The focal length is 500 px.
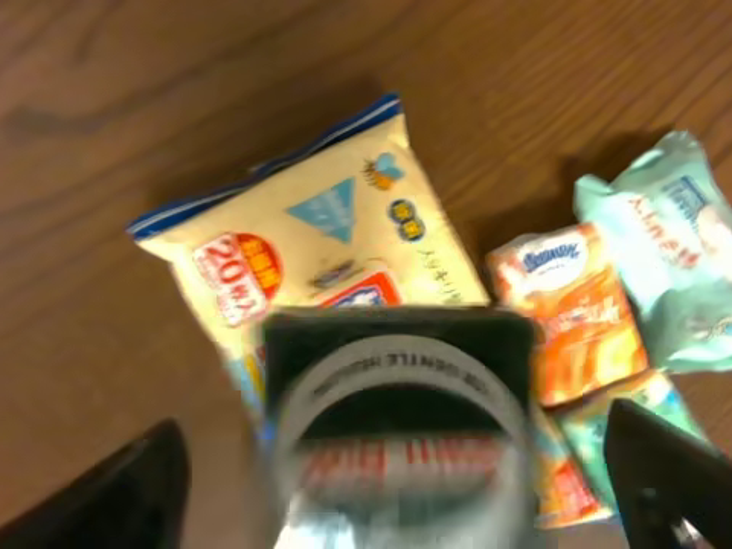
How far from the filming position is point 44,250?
0.788 ft

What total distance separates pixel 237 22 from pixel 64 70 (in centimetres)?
8.9

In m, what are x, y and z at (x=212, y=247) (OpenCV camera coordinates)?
(-0.064, -0.011, 0.209)

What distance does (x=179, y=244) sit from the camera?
0.211m

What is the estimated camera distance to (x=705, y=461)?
2.62 inches

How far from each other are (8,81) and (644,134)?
1.074 ft

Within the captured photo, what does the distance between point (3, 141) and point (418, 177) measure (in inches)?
7.97

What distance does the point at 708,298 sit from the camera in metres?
0.224

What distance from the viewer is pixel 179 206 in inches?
8.62

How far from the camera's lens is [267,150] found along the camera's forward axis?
250mm

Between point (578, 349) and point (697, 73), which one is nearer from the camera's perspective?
point (578, 349)

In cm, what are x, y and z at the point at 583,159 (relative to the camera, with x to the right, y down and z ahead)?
(11.5, -6.1, 25.7)

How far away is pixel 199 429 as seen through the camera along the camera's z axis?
0.772 ft

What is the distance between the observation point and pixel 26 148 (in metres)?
0.245

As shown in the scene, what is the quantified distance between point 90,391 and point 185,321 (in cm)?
5.4

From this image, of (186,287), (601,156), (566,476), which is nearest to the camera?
(186,287)

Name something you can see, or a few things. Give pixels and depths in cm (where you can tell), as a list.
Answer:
- blurry clear red-labelled tub (401, 412)
- yellow snack bag (304, 229): 21.0 cm

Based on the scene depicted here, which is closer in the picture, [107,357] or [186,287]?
[186,287]
